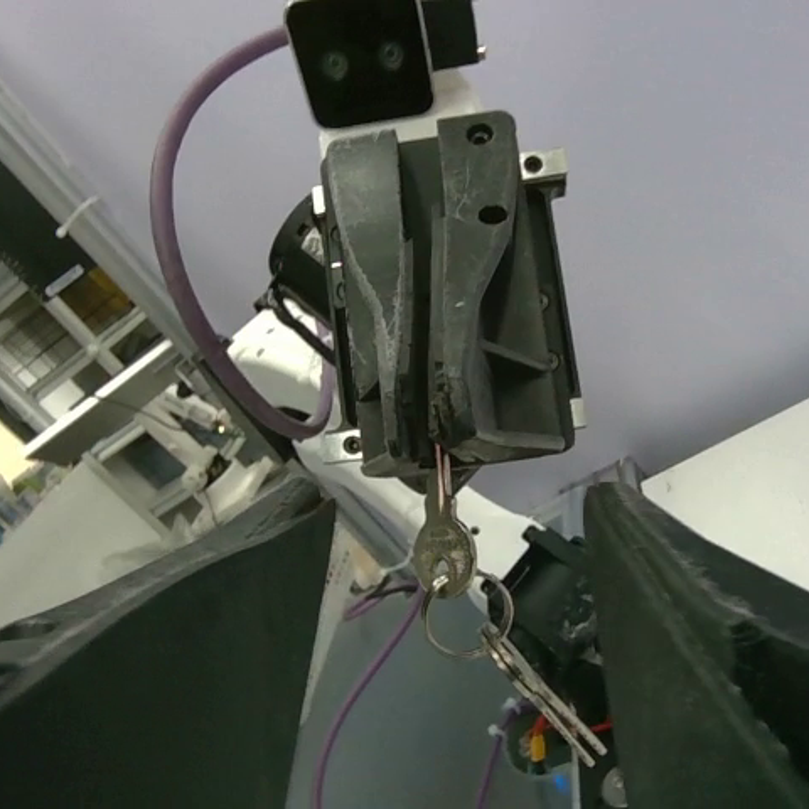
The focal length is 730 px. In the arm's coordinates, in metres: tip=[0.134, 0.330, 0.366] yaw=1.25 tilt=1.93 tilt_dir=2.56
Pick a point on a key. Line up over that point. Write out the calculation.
Key: at (442, 551)
Where the gripper would land: below the image
Error right in the image ~ -0.007 m
Error up in the image ~ -0.007 m, after correcting for the viewing angle (in raw pixels, the point is above the landing spot)
Image right, in the arm's axes = (cos(yaw), sin(yaw)) = (cos(1.25), sin(1.25)) = (0.315, 0.949)
Image up, in the arm's axes = (-sin(yaw), cos(yaw)) = (-0.949, 0.315)
Move = error right * image right + error up * image up = -0.007 * (0.315, 0.949) + (-0.007) * (-0.949, 0.315) = (0.004, -0.009) m
Goal = tip + move = (0.134, 0.330) + (0.004, -0.009) = (0.138, 0.321) m
Length of the move = sqrt(0.004**2 + (-0.009)**2) = 0.010 m
Already lined up (within 0.02 m)? 0.010 < 0.02, so yes
